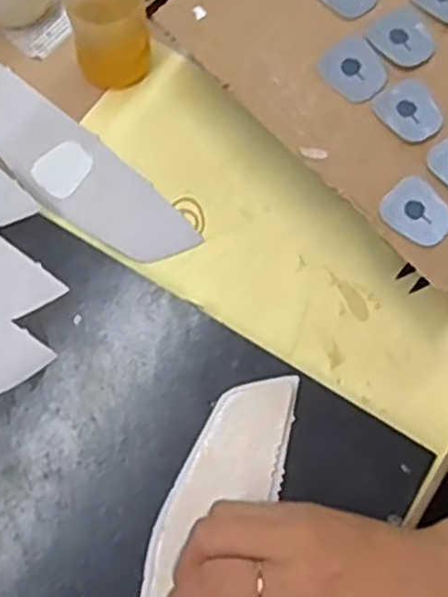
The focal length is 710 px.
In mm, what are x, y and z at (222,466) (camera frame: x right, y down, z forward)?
(-1, 93, 402)

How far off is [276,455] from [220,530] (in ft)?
0.272

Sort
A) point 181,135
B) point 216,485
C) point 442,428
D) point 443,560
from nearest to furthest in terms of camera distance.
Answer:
1. point 443,560
2. point 216,485
3. point 442,428
4. point 181,135

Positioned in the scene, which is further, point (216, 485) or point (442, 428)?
point (442, 428)

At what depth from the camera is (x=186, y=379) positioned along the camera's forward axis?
1.382 feet

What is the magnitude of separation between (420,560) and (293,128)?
0.241m

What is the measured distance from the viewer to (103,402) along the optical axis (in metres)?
0.416

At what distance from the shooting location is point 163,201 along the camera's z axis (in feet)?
1.548

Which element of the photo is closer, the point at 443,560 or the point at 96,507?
the point at 443,560

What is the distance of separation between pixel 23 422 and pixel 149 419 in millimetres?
73

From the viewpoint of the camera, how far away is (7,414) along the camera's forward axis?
413 millimetres

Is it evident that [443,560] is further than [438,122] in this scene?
No

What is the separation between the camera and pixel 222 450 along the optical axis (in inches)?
15.94

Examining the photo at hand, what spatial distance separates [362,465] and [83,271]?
200 mm

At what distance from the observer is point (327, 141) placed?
16.49 inches

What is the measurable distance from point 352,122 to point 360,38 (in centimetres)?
5.5

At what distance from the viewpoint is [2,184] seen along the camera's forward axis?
0.444 m

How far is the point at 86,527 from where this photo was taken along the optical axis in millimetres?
399

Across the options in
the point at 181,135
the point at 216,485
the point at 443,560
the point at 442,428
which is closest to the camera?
the point at 443,560

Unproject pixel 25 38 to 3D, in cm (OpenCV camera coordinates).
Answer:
(-14.4, -18.8, 50.3)

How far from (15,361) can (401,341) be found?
0.236 metres

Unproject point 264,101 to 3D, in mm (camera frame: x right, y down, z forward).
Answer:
(24, -118, 425)

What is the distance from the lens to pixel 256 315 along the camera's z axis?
0.455m
